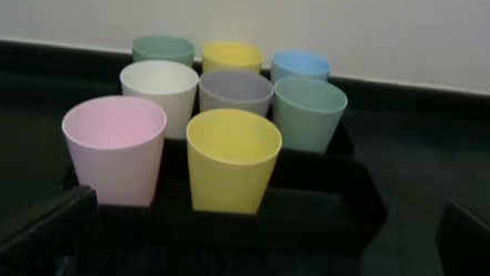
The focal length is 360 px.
**Quick check: width of the yellow cup @ [233, 137]?**
0.063 metres

**How far away from the viewer does the pink cup @ [114, 126] sit?**
0.301 metres

**How much distance lies between the grey cup @ [233, 88] and the yellow cup @ [233, 137], point to point?**
0.079 metres

**how far is it the tray @ [319, 209] to the pink cup @ [114, 126]**
0.202 metres

**Which of the two, the grey cup @ [233, 88] or the yellow cup @ [233, 137], is further from the camera?**
the grey cup

